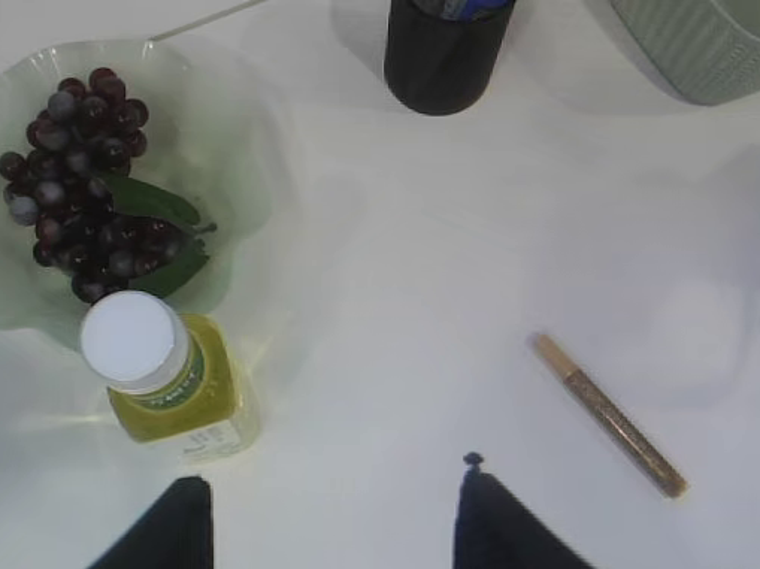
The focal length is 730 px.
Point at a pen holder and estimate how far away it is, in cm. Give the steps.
Location: (442, 51)
Opposite edges: (384, 58), (496, 58)
Span in pixels = 496 - 384 = 112 px
Actual span ~ 7.9 cm
Distance from the camera = focal length * actual span / span in pixels = 730 * 7.9 / 112 = 51.5 cm
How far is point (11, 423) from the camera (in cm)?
49.1
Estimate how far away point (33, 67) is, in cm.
50.1
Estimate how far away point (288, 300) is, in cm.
51.2
